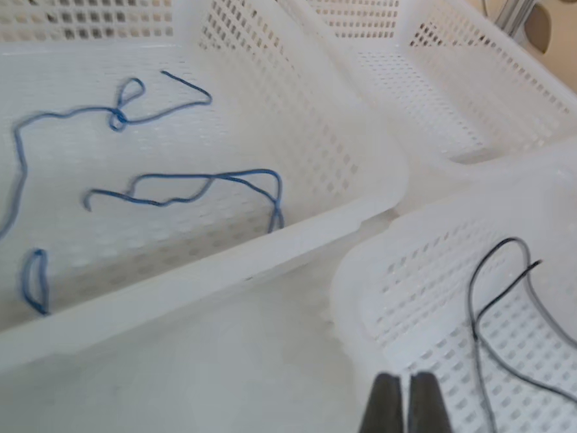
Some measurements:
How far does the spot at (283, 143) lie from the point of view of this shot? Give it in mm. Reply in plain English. Relative to the camera, the spot at (283, 143) sits at a depth of 386 mm.
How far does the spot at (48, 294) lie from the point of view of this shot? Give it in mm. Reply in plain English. Relative to the camera, the spot at (48, 294) sits at a depth of 312 mm.
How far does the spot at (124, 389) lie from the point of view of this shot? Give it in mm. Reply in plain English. Relative to the camera, the spot at (124, 389) sits at a depth of 291 mm.
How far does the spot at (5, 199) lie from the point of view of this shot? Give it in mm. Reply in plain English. Relative to the camera, the spot at (5, 199) sits at a depth of 348 mm.
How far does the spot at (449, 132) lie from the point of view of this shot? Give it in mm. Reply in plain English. Relative to the camera, the spot at (449, 132) sits at a depth of 492 mm.
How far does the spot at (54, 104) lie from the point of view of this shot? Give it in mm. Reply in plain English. Relative to the camera, the spot at (54, 104) sits at a depth of 406 mm.
